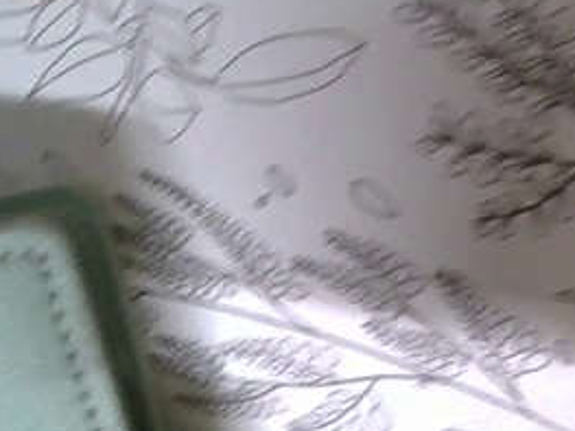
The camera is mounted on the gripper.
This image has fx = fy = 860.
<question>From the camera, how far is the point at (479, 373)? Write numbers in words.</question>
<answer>eleven centimetres</answer>
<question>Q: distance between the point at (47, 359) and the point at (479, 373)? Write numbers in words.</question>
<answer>six centimetres</answer>
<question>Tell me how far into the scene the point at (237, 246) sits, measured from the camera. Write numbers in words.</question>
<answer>twelve centimetres</answer>
